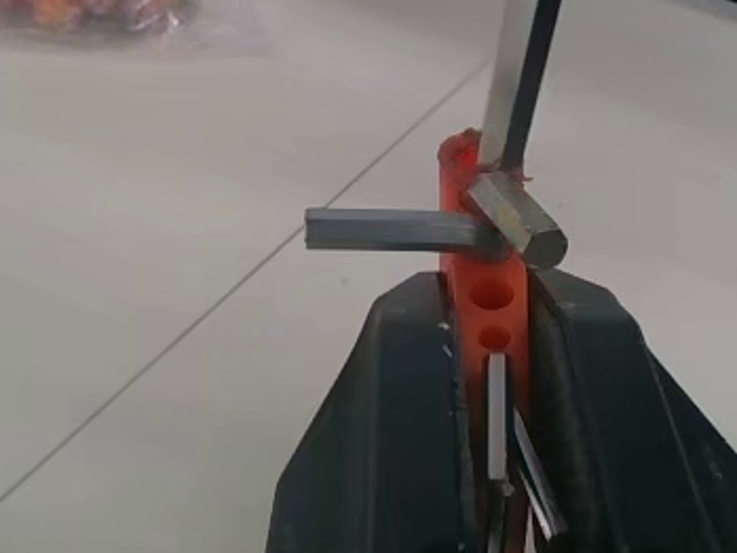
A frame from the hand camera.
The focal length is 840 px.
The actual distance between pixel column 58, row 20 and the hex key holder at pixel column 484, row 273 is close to 432 millimeters.
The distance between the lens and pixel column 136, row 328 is 309 millimeters.
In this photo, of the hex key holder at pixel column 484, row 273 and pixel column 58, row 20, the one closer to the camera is the hex key holder at pixel column 484, row 273.
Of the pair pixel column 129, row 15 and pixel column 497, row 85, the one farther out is pixel column 129, row 15.
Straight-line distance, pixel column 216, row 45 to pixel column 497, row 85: 421 millimeters.
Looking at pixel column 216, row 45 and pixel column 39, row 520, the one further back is pixel column 216, row 45.
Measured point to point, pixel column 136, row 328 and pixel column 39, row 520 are 80 millimeters apart.
